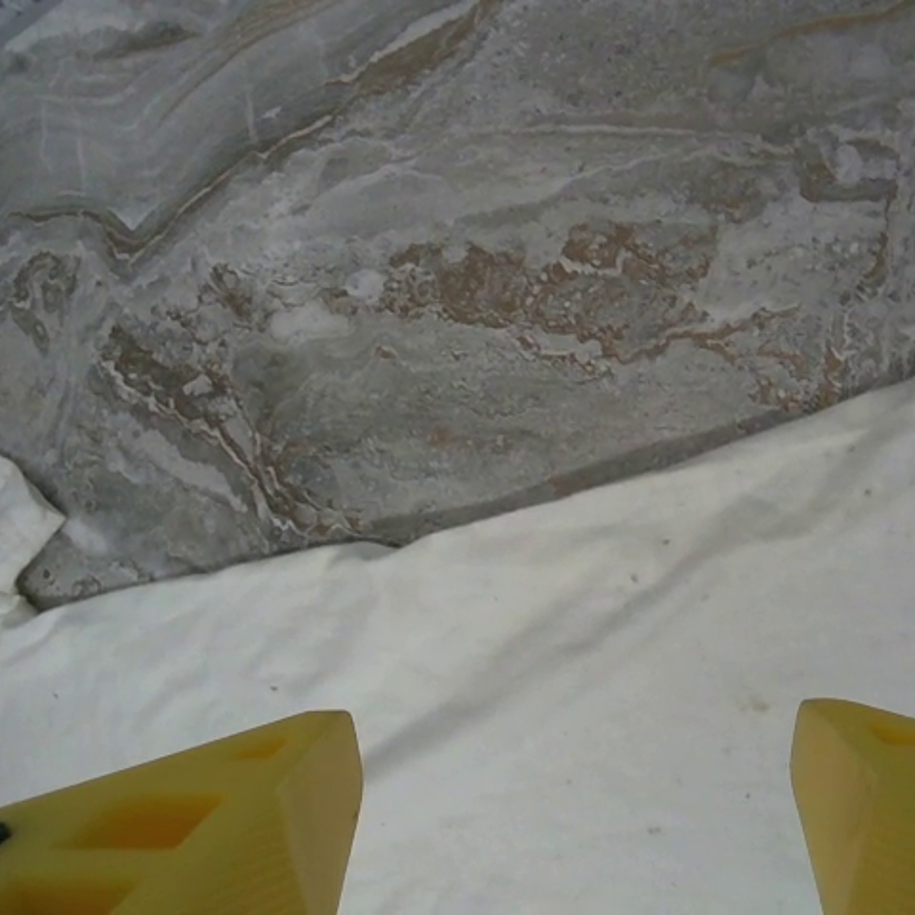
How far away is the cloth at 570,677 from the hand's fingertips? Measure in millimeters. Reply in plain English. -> Roughly 146mm.
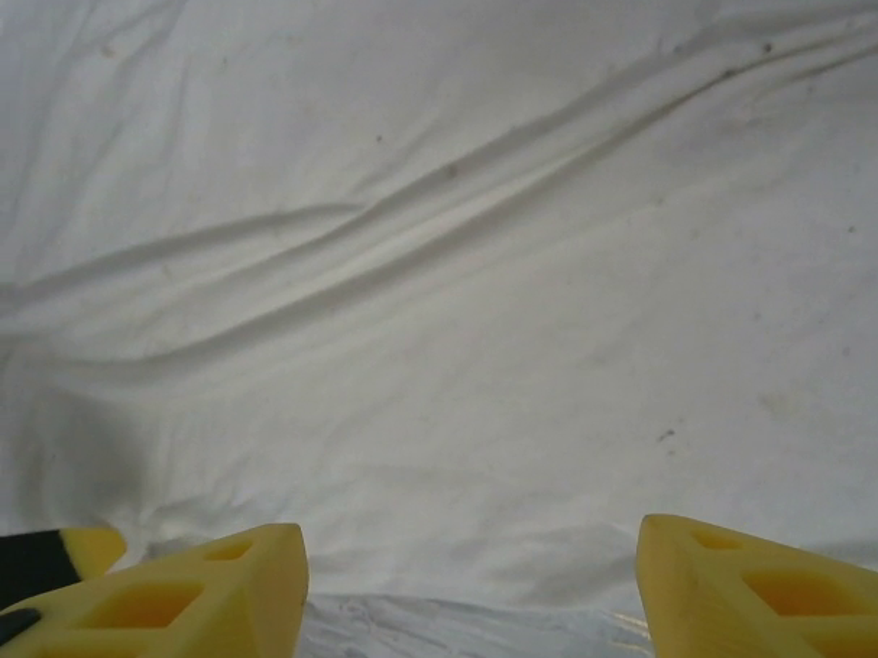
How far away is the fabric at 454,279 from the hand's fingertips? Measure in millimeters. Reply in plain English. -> Roughly 150mm.
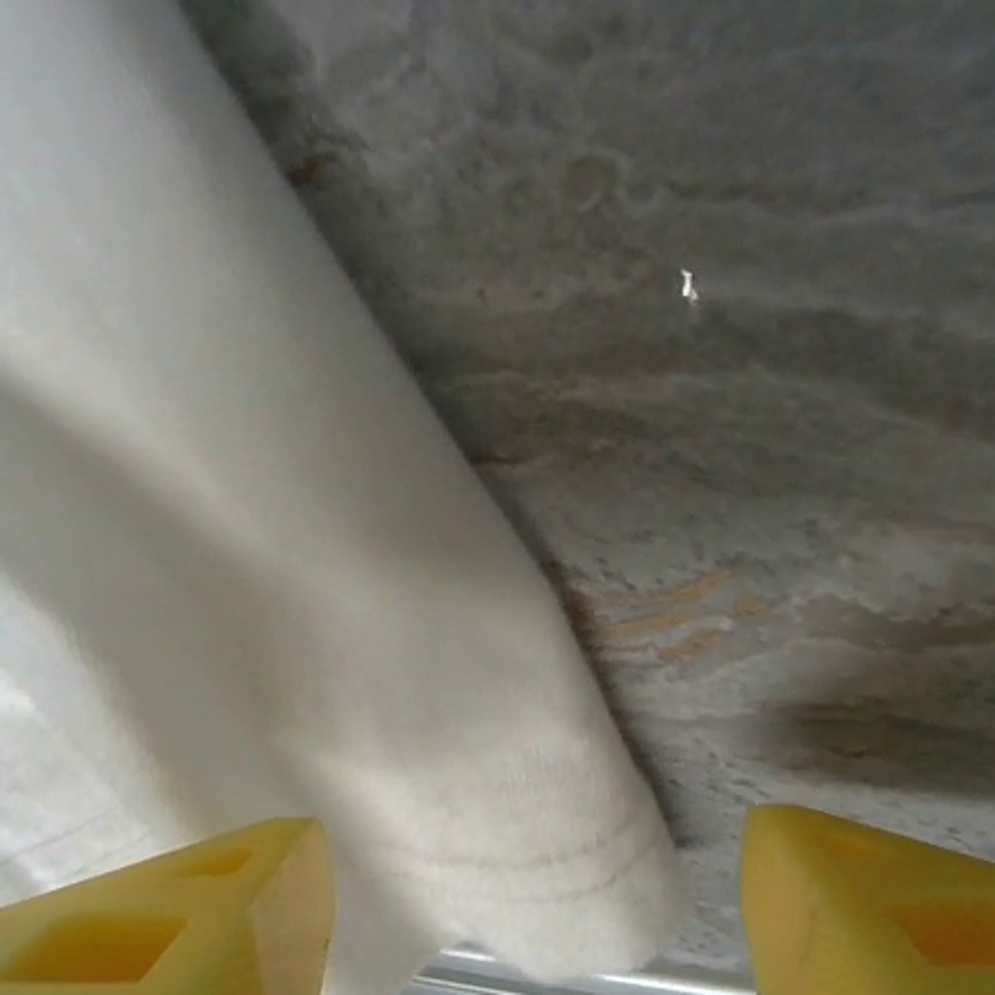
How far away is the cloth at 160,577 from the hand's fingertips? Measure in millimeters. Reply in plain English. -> Roughly 49mm.
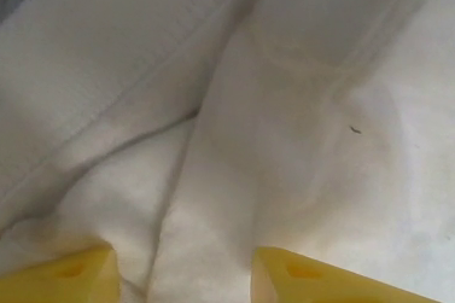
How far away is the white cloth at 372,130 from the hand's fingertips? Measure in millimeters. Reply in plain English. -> Roughly 46mm.
